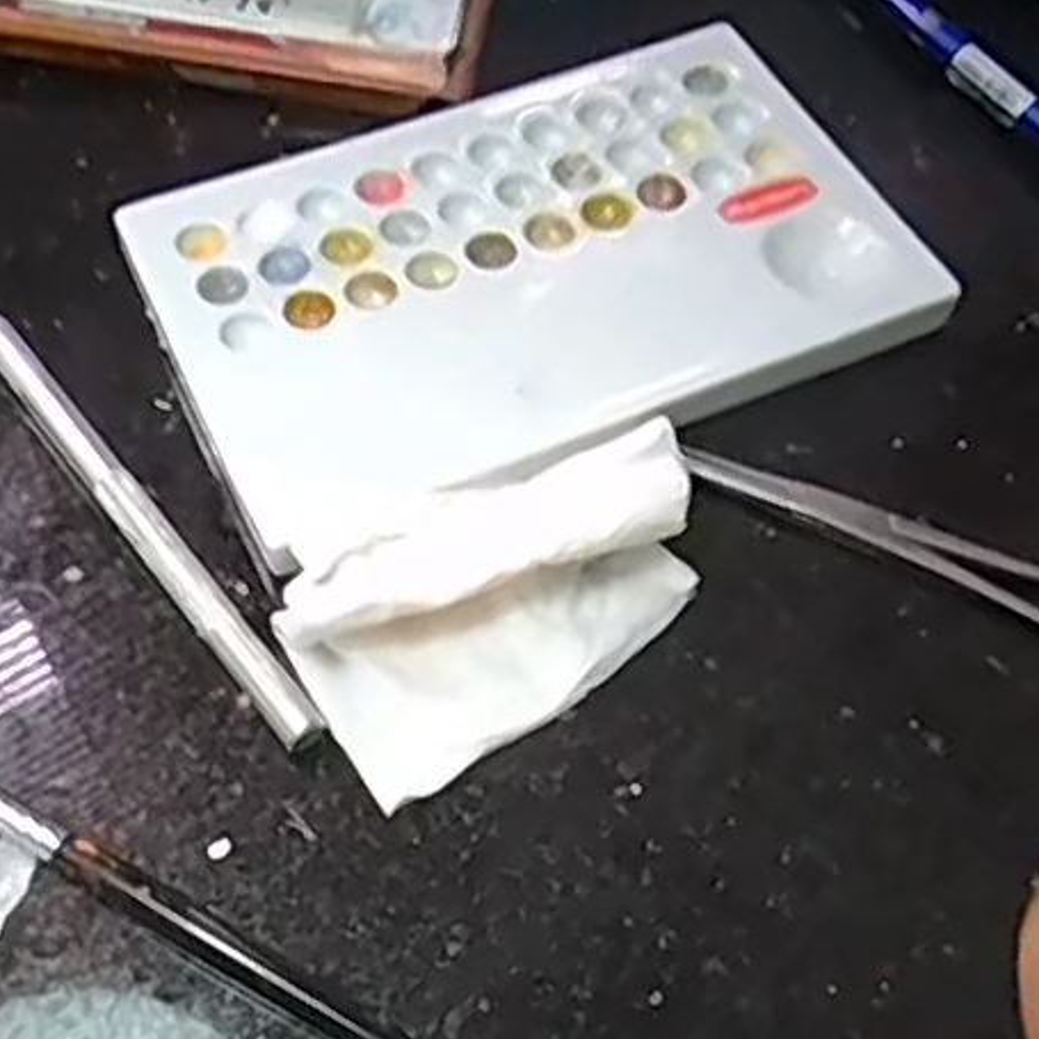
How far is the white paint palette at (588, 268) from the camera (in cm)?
27.5
